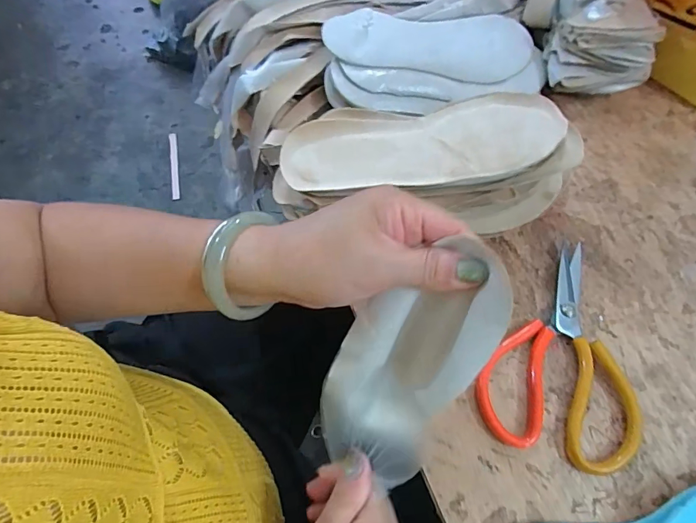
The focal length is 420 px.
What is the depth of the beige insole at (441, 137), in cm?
35.3
